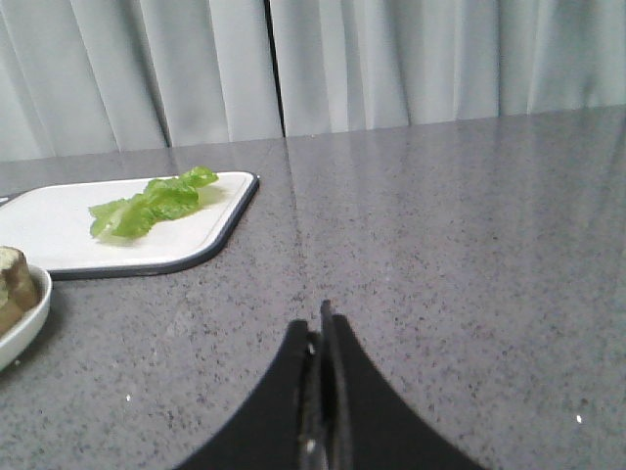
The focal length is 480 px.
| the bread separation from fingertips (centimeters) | 31.4 |
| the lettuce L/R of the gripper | left |
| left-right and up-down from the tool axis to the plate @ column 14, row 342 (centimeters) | left by 18.4, down by 10.0 |
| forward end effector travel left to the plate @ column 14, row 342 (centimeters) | 15.2 |
